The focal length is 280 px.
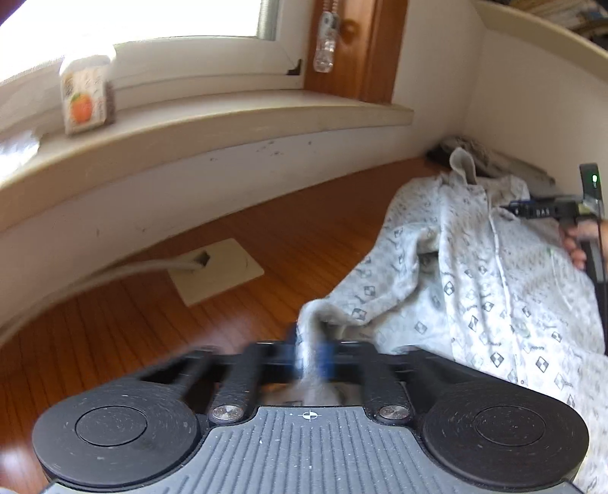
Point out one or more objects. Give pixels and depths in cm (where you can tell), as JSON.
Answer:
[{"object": "small carton", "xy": [86, 99]}, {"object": "pale hooded garment", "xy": [475, 274], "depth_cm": 22.3}, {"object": "cable", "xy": [159, 265]}, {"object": "window sill", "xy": [190, 125]}, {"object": "wooden tabletop", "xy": [285, 236], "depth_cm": 26.6}]

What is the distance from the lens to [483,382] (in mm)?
63

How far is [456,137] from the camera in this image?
63.1 cm

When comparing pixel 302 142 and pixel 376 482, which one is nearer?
pixel 376 482

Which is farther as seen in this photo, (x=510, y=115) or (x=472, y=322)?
(x=510, y=115)

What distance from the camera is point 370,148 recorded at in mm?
415

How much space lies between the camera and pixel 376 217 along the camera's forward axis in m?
0.317

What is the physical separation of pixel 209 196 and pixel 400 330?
205 millimetres

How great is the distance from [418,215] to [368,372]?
0.241 metres

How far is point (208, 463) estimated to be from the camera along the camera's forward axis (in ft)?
0.137

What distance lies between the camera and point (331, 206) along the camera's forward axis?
323mm

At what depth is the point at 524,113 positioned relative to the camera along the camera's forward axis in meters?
0.593

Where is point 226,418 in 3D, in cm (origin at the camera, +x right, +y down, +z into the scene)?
(-1.9, 3.7, 5.7)

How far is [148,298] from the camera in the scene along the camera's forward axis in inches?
7.35

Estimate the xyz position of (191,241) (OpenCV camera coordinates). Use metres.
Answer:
(-0.106, -0.017, 0.243)

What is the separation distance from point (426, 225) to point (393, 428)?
0.791 feet

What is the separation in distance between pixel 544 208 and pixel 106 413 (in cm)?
46.9

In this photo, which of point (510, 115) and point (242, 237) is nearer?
point (242, 237)
